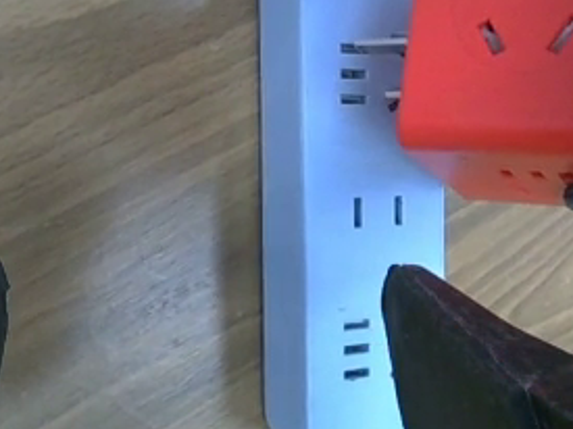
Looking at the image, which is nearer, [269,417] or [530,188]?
[530,188]

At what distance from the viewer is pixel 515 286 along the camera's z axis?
274 millimetres

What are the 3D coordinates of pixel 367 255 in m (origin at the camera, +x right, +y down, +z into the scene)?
(0.020, 0.010, 0.211)

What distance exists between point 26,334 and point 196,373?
4.8cm

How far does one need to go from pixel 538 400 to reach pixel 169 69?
14.8 cm

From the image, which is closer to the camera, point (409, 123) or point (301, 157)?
point (409, 123)

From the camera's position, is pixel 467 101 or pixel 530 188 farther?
pixel 530 188

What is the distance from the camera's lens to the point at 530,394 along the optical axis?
0.287ft

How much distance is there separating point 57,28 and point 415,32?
0.287 ft

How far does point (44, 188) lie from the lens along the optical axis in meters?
0.196

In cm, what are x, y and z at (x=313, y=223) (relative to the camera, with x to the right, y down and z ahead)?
(0.6, 0.2, 20.2)

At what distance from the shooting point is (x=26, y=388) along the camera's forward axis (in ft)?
0.645

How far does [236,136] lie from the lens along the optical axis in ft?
0.725

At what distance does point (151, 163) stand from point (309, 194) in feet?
0.139

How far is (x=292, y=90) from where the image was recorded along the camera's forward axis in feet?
0.668

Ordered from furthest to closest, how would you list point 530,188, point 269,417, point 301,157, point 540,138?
point 269,417
point 301,157
point 530,188
point 540,138

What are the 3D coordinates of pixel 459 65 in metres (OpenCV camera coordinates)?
(0.034, -0.029, 0.163)

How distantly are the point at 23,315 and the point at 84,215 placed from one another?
0.028 meters

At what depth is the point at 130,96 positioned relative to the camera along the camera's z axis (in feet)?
0.675

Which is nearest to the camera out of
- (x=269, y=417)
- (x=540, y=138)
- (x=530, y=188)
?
(x=540, y=138)

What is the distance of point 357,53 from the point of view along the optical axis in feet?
0.676

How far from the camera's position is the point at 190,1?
21.3 centimetres
